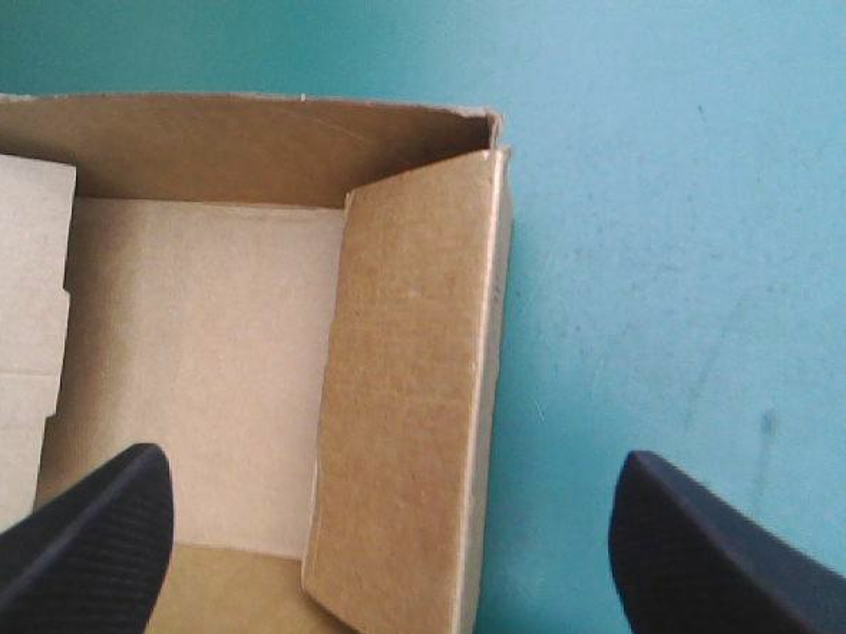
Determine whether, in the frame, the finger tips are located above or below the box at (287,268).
below
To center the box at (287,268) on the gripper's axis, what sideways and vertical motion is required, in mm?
51 to the left, then 33 down
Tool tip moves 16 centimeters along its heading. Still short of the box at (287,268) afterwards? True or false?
true
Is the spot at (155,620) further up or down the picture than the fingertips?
down
